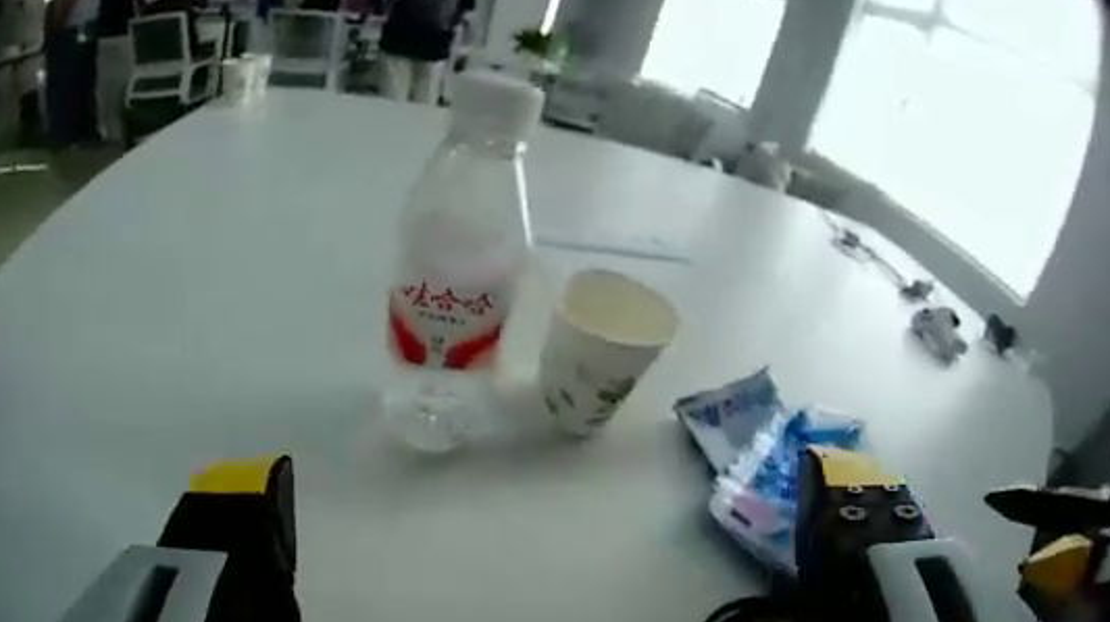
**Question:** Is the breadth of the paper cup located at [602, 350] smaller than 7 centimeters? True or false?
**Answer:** True

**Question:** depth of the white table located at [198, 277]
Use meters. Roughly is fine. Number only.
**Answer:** 0.26

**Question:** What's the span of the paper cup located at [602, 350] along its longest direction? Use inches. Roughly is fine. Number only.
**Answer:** 4

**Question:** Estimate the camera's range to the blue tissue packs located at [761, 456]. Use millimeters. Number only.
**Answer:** 233

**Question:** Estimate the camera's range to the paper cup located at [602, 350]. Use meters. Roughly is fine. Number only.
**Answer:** 0.20

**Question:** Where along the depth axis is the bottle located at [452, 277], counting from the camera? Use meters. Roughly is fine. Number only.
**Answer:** 0.16

